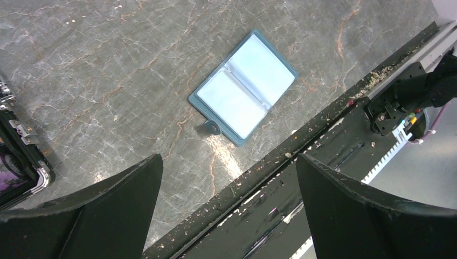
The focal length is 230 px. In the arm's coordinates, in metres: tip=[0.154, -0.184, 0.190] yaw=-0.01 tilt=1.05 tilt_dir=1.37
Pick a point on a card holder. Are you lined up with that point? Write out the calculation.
Card holder: pixel (243, 87)
Spot straight below the gripper: (187, 161)
Offset right in the image ≈ 0.078 m
Offset up in the image ≈ 0.109 m
Image right, in the arm's axes = (cos(yaw), sin(yaw)) = (cos(-0.01), sin(-0.01)) = (1.000, -0.010)
Image up, in the arm's axes = (-sin(yaw), cos(yaw)) = (0.010, 1.000)
Move = offset right · image right + offset up · image up = 0.078 · (1.000, -0.010) + 0.109 · (0.010, 1.000) = (0.079, 0.108) m
Target = tip + move = (0.154, -0.184) + (0.079, 0.108) = (0.233, -0.076) m
Length of the move = √(0.079² + 0.108²) = 0.134 m
Lined up (within 0.02 m)? 0.134 ≥ 0.02, so no
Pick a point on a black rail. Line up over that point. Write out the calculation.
Black rail: pixel (280, 183)
Spot straight below the gripper: (187, 161)
Offset right in the image ≈ 0.144 m
Offset up in the image ≈ -0.035 m
Image right, in the arm's axes = (cos(yaw), sin(yaw)) = (cos(-0.01), sin(-0.01)) = (1.000, -0.010)
Image up, in the arm's axes = (-sin(yaw), cos(yaw)) = (0.010, 1.000)
Move = offset right · image right + offset up · image up = 0.144 · (1.000, -0.010) + (-0.035) · (0.010, 1.000) = (0.144, -0.036) m
Target = tip + move = (0.154, -0.184) + (0.144, -0.036) = (0.298, -0.220) m
Length of the move = √(0.144² + (-0.036)²) = 0.148 m
Already lined up (within 0.02 m)? 0.148 ≥ 0.02, so no
